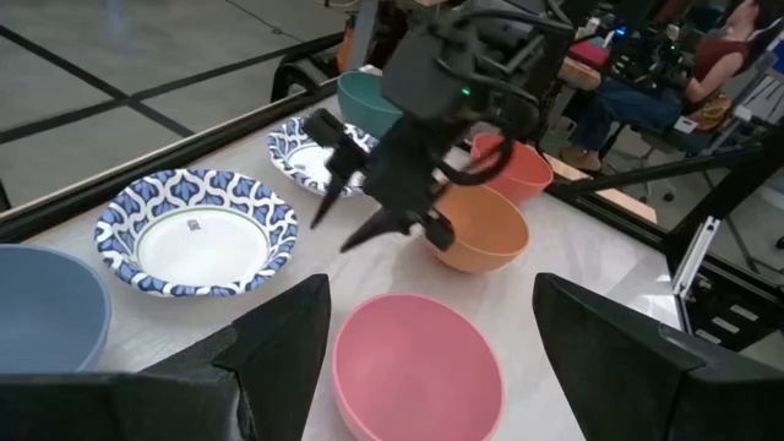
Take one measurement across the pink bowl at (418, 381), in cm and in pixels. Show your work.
Real span ≈ 13.8 cm
Edge pixels: (333, 367), (497, 367)
Span in the image = 497 - 333 = 164 px
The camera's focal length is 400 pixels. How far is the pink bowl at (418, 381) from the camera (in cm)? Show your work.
Distance from the camera = focal length · real span / span in the image = 400 · 13.8 / 164 = 33.7 cm
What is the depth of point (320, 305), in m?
0.094
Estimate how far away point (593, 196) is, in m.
0.772
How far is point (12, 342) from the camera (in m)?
0.299
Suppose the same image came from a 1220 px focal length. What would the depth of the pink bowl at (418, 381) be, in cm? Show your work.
Distance from the camera = focal length · real span / span in the image = 1220 · 13.8 / 164 = 102.7 cm
